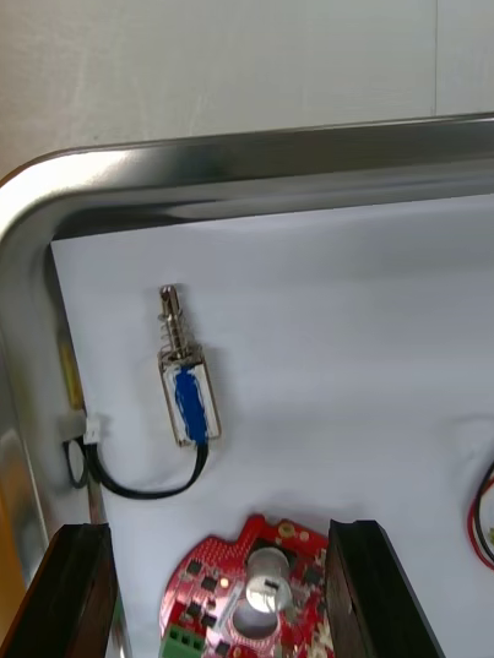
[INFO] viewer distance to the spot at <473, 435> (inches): 7
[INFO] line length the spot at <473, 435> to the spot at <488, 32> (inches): 6
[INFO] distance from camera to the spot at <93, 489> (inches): 7
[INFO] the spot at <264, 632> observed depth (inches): 8
